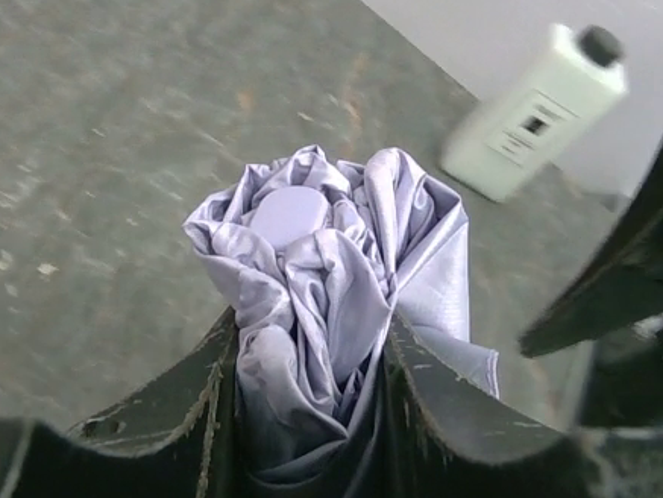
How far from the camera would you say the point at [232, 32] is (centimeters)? It's roughly 55 cm from the lens.
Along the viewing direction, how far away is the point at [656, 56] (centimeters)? I'd estimate 62 cm.
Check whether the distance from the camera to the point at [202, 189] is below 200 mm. No
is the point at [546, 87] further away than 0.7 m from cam No
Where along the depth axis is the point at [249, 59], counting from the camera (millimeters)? Looks like 539 mm.
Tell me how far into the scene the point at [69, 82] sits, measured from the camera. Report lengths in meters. Maybe 0.43 m.
